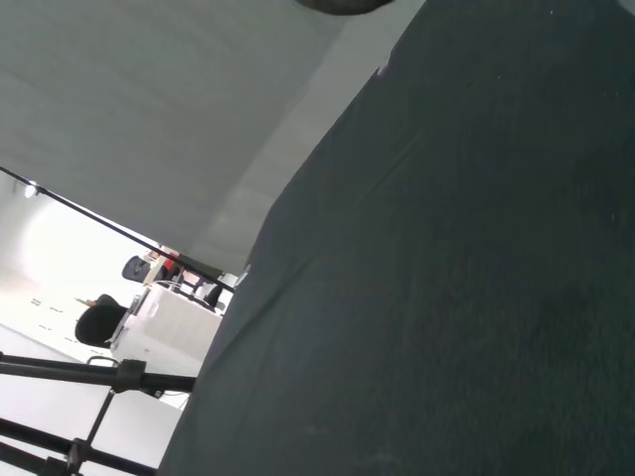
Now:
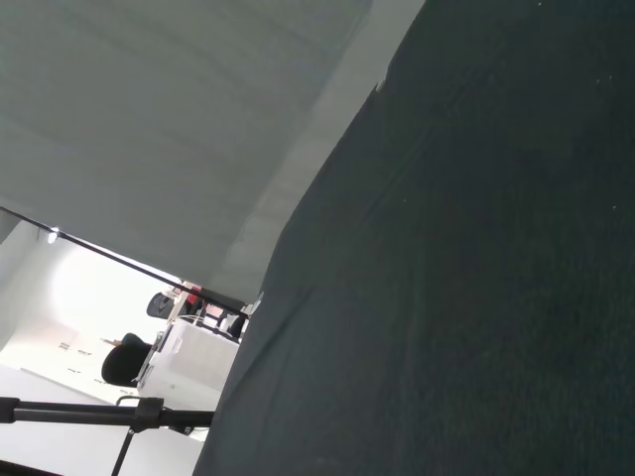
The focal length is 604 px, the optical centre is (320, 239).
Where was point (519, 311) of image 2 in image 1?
[515, 305]
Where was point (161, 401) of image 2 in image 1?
[143, 364]
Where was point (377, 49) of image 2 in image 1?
[376, 29]
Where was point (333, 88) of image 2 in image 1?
[330, 65]
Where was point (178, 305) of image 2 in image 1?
[154, 270]
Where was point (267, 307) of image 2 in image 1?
[254, 281]
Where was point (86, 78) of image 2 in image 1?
[79, 34]
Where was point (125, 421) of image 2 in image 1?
[106, 381]
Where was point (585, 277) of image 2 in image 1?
[581, 278]
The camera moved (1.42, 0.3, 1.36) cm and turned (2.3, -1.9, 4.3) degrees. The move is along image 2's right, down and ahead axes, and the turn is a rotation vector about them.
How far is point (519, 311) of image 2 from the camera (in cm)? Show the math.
Same point in image 1: (515, 305)
Lens distortion: small
With the camera's turn undone = (515, 305) rotated by (-2.3, 1.9, -4.3) degrees = (544, 315)
Disparity in x = 544 − 519 = 25 px
Pixels from centre = 544 − 320 = 224 px
Depth = (focal length × move right − pixels from centre × move ahead) / disparity = (604 × 1.42 − 224 × 1.36) / 25 = (857.68 − 304.64) / 25 = 553.04 / 25 = 22.1 cm
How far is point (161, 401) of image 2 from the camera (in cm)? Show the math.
Same point in image 1: (143, 364)
Lens distortion: small
With the camera's turn undone = (143, 364) rotated by (-2.3, 1.9, -4.3) degrees = (174, 400)
Disparity in x = 174 − 161 = 13 px
Pixels from centre = 174 − 320 = -146 px
Depth = (focal length × move right − pixels from centre × move ahead) / disparity = (604 × 1.42 − (-146) × 1.36) / 13 = (857.68 − (-198.56)) / 13 = 1056.24 / 13 = 81.2 cm
